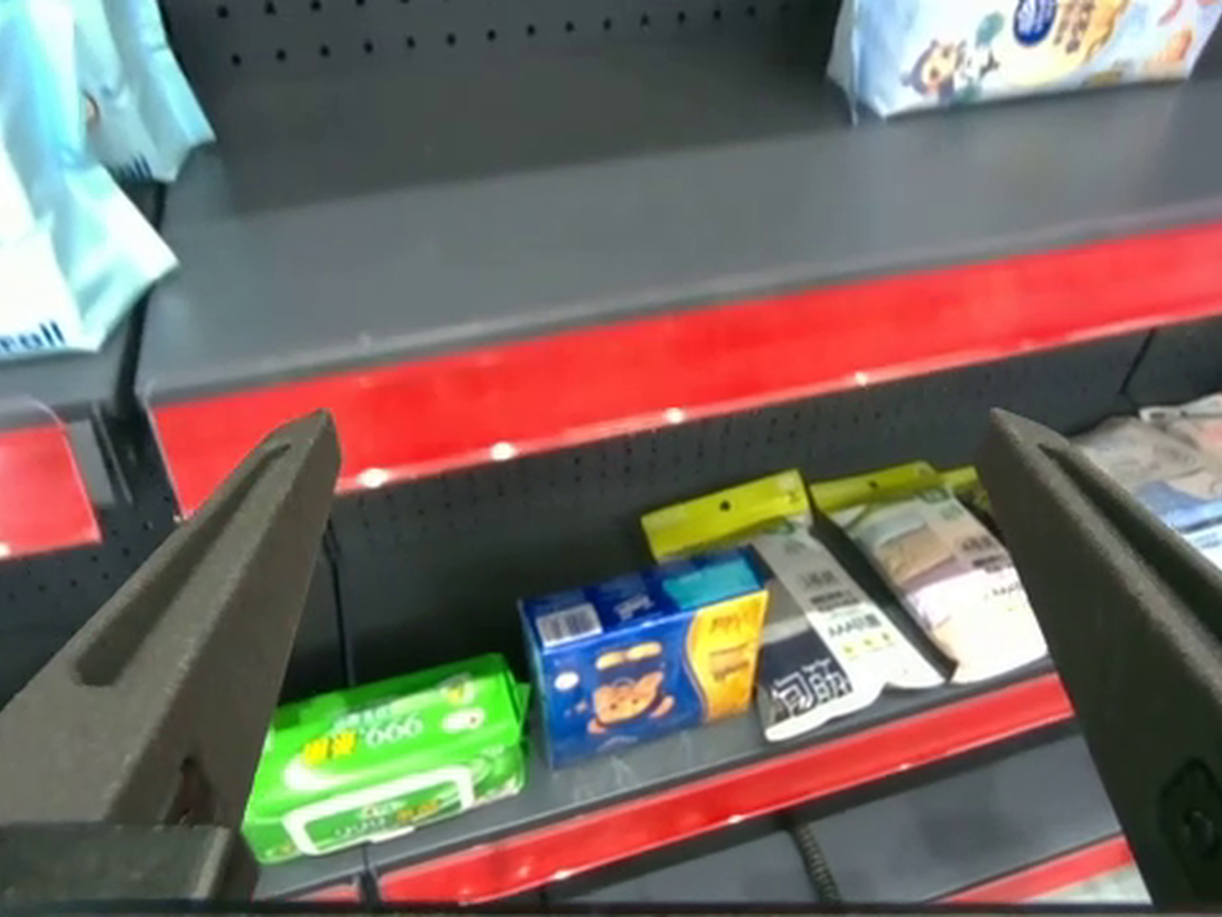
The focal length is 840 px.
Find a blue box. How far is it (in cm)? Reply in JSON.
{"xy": [642, 640], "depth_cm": 54.1}
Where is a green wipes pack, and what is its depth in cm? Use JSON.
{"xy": [388, 752], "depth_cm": 52.1}
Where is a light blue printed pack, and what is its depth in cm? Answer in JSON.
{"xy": [925, 52], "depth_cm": 42.6}
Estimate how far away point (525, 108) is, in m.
0.461
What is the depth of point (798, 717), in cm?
61.2
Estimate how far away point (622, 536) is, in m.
0.768
